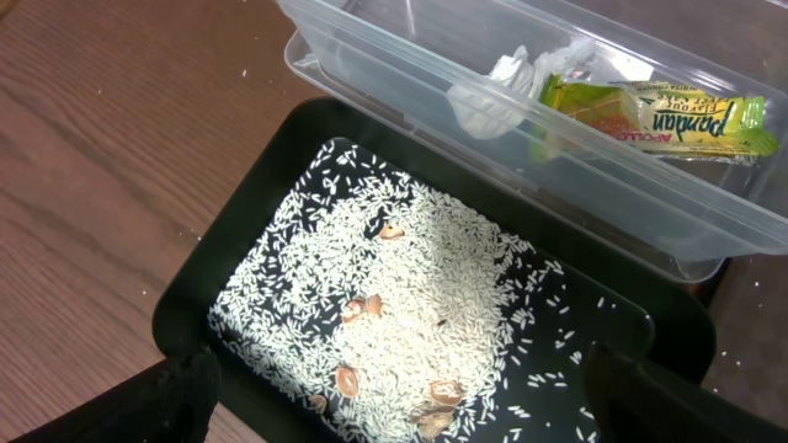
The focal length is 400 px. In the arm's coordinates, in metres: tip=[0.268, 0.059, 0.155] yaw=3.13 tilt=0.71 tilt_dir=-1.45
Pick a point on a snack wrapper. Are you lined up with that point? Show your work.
Snack wrapper: pixel (651, 117)
Spot straight below the gripper: (423, 339)
Offset right in the picture: about 0.145 m
Offset up in the picture: about 0.136 m
Picture right, in the arm's axes = (cos(yaw), sin(yaw)) = (cos(3.13), sin(3.13)) = (-1.000, 0.012)
Picture up, in the arm's axes = (-sin(yaw), cos(yaw)) = (-0.012, -1.000)
Move = offset right * picture right + offset up * picture up = 0.145 * (-1.000, 0.012) + 0.136 * (-0.012, -1.000) = (-0.147, -0.134) m
Target = tip + move = (0.268, 0.059) + (-0.147, -0.134) = (0.121, -0.075) m
Length of the move = sqrt((-0.147)^2 + (-0.134)^2) = 0.199 m
Lined up (within 0.02 m)? 0.199 >= 0.02, so no
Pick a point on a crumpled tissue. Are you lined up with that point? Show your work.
Crumpled tissue: pixel (494, 105)
Spot straight below the gripper: (423, 339)
Offset right in the picture: about 0.038 m
Offset up in the picture: about 0.109 m
Picture right, in the arm's axes = (cos(yaw), sin(yaw)) = (cos(3.13), sin(3.13)) = (-1.000, 0.012)
Picture up, in the arm's axes = (-sin(yaw), cos(yaw)) = (-0.012, -1.000)
Move = offset right * picture right + offset up * picture up = 0.038 * (-1.000, 0.012) + 0.109 * (-0.012, -1.000) = (-0.039, -0.109) m
Target = tip + move = (0.268, 0.059) + (-0.039, -0.109) = (0.229, -0.050) m
Length of the move = sqrt((-0.039)^2 + (-0.109)^2) = 0.116 m
Lined up (within 0.02 m)? 0.116 >= 0.02, so no
